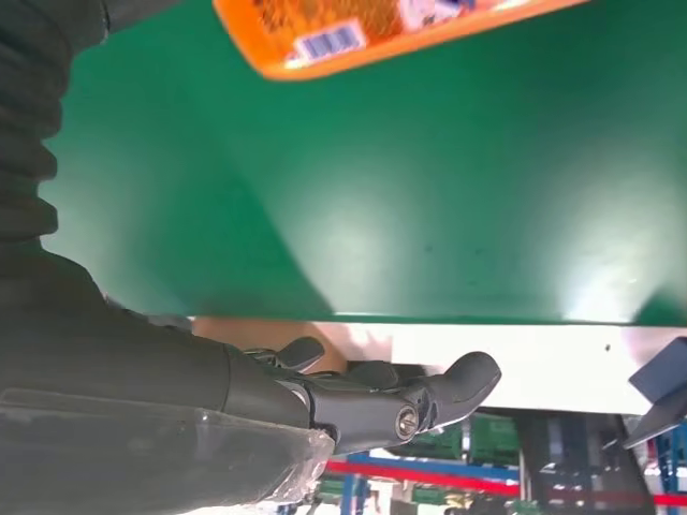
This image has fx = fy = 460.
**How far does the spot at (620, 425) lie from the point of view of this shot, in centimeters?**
Around 137.3cm

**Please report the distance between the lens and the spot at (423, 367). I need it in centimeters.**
Around 95.3cm

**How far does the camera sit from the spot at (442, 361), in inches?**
Around 35.6in

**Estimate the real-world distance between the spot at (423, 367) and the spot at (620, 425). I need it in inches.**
Around 34.1in

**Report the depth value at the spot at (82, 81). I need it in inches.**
Around 15.3in

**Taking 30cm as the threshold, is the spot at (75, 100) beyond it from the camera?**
Yes

